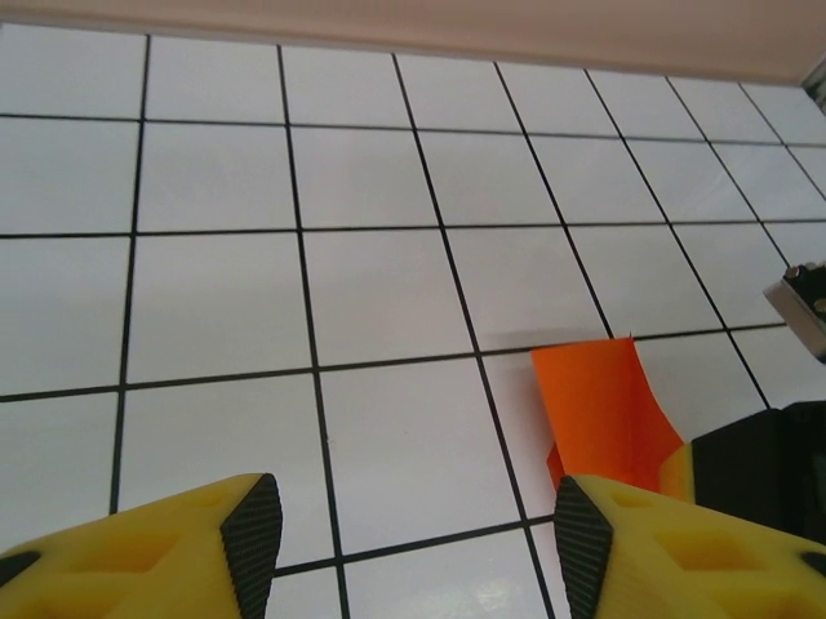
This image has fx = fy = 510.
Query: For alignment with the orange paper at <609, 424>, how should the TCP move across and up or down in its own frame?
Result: To center the orange paper at <609, 424> on the tool axis, the gripper moves 11.5 centimeters to the right and 12.1 centimeters down.
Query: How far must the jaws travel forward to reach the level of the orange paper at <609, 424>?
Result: Depth-wise, along the approach, the orange paper at <609, 424> lies in front of the fingers by 17.1 centimeters.
